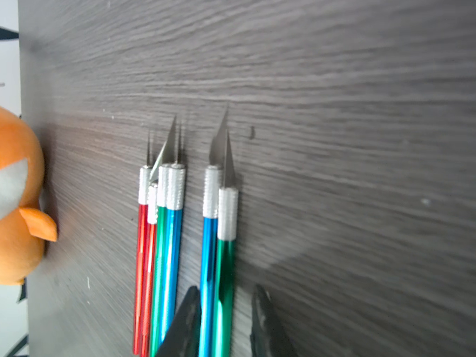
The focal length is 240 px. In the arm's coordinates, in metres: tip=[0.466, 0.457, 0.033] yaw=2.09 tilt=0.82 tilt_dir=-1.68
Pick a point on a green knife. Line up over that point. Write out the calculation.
Green knife: at (225, 262)
Going straight down, the gripper lands at: (234, 294)
Offset right in the picture ~ -0.004 m
Offset up in the picture ~ 0.011 m
Picture right, in the arm's axes = (cos(yaw), sin(yaw)) = (cos(2.09), sin(2.09)) = (-0.496, 0.868)
Picture up, in the arm's axes = (-sin(yaw), cos(yaw)) = (-0.868, -0.496)
Move = offset right * picture right + offset up * picture up = -0.004 * (-0.496, 0.868) + 0.011 * (-0.868, -0.496) = (-0.008, -0.009) m
Target = tip + move = (0.466, 0.457) + (-0.008, -0.009) = (0.458, 0.448) m
Length of the move = sqrt((-0.008)**2 + (-0.009)**2) = 0.012 m
Lined up to begin with (within 0.02 m)? 0.012 < 0.02, so yes
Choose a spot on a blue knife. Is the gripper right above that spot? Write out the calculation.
Blue knife: at (208, 278)
Going straight down, the gripper lands at: (234, 294)
Offset right in the picture ~ -0.011 m
Offset up in the picture ~ 0.004 m
Picture right, in the arm's axes = (cos(yaw), sin(yaw)) = (cos(2.09), sin(2.09)) = (-0.496, 0.868)
Picture up, in the arm's axes = (-sin(yaw), cos(yaw)) = (-0.868, -0.496)
Move = offset right * picture right + offset up * picture up = -0.011 * (-0.496, 0.868) + 0.004 * (-0.868, -0.496) = (0.002, -0.012) m
Target = tip + move = (0.466, 0.457) + (0.002, -0.012) = (0.468, 0.445) m
Length of the move = sqrt(0.002**2 + (-0.012)**2) = 0.012 m
Lined up (within 0.02 m)? 0.012 < 0.02, so yes
